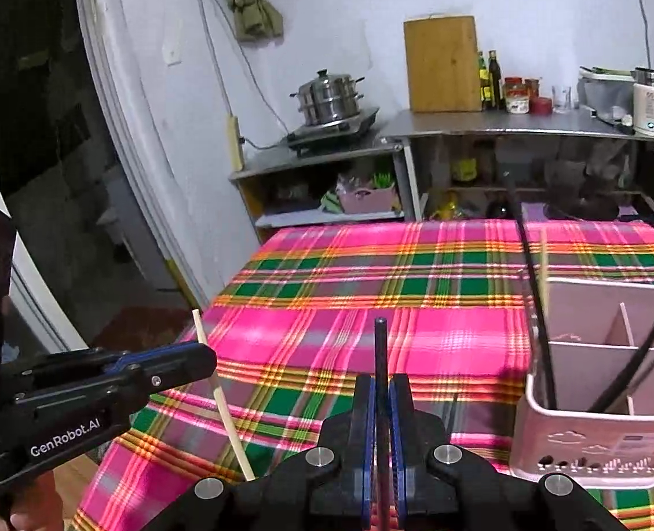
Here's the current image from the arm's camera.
The distance from the camera to point (121, 339) is 6.3 feet.
The camera depth at point (208, 131) is 4.4 feet.
Out of point (419, 295) and point (625, 496), the one further from the camera is point (419, 295).
Straight-line distance, point (625, 496) to point (322, 210): 4.6 feet.
In camera coordinates, point (238, 243) has a depth of 5.2 feet.
Point (322, 210) lies at roughly 4.9 feet from the camera.
From where the picture was taken, point (596, 203) is about 3.5 feet away.
